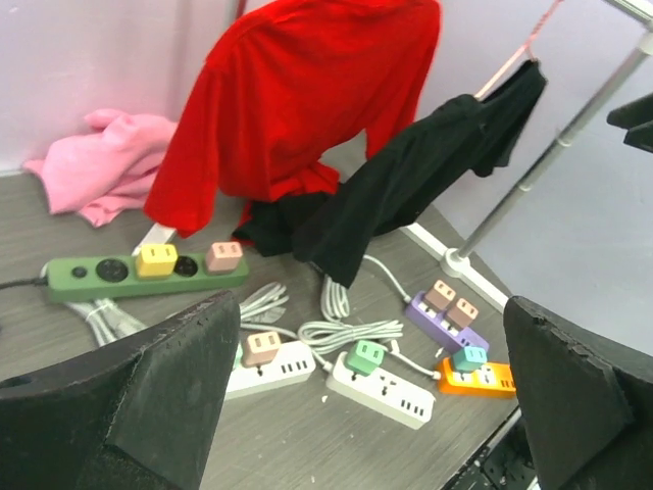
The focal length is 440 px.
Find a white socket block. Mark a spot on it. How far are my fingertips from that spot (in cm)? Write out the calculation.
Where the fingertips would meet: pixel (369, 300), depth ≈ 14.9 cm
White socket block: pixel (391, 395), depth ≈ 63.5 cm
Forward = object depth - fingertip depth = 63.5 - 14.9 = 48.6 cm
Right of the fingertips ≈ 2.3 cm
Down from the fingertips ≈ 19.5 cm
Straight-line distance = √(forward² + right² + down²) = √(48.6² + 2.3² + 19.5²) = 52.4 cm
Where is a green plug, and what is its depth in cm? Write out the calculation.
Position in the image: (363, 359)
Opposite edges: (354, 371), (376, 343)
Apparent size = √((376 - 354)² + (371 - 343)²) = 36 px
True size ≈ 5.1 cm
Depth = focal length × true size / apparent size = 440 × 5.1 / 36 = 62.3 cm
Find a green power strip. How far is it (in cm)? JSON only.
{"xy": [90, 278], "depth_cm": 53.2}
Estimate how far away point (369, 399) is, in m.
0.628
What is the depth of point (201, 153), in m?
0.501
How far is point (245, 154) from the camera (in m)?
0.582
